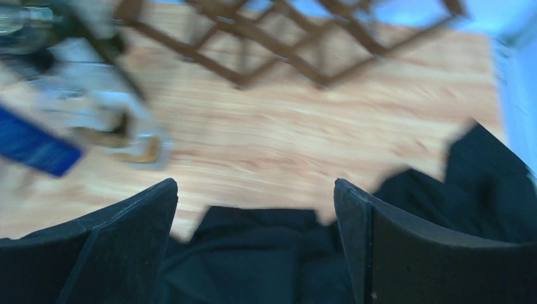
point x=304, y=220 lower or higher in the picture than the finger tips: lower
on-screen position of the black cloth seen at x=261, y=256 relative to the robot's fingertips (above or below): below
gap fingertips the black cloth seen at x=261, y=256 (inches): 7.5
